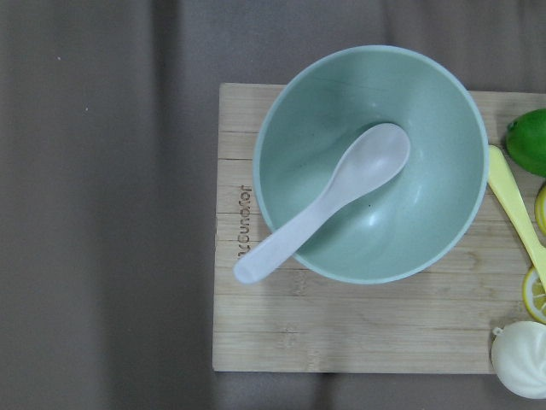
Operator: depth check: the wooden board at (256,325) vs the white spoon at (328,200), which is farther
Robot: the wooden board
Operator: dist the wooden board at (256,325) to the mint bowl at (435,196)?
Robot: 6.8 inches
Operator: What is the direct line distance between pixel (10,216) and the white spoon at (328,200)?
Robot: 10.8 inches
